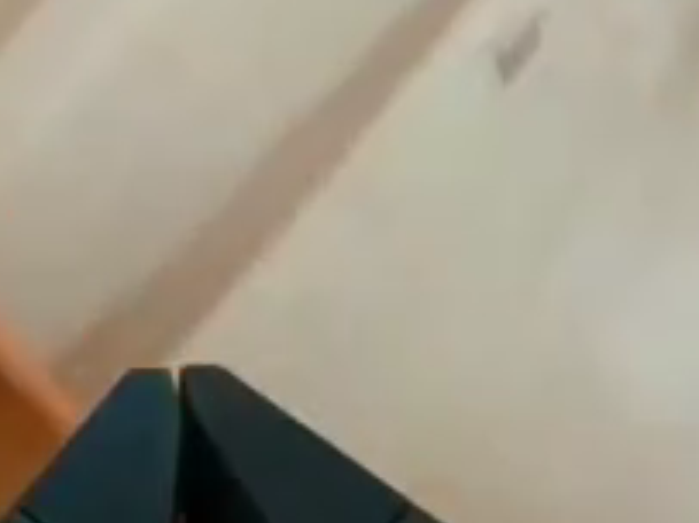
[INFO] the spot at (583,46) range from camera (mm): 206
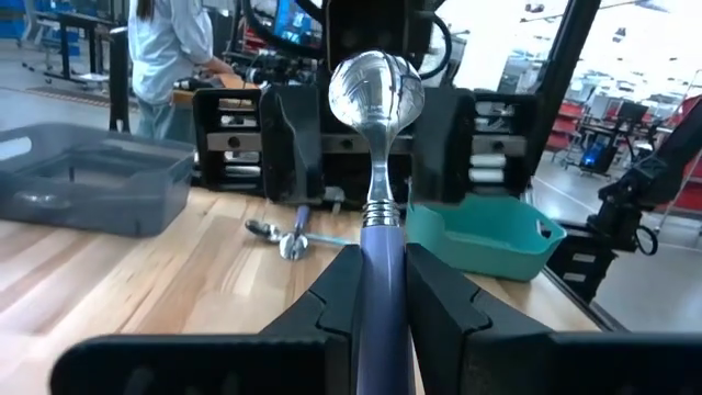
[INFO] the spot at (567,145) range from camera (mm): 5129
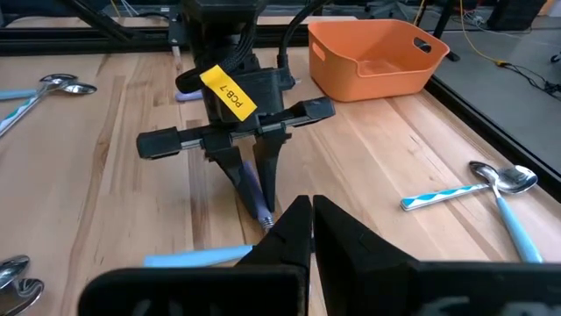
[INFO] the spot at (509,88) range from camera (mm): 2456
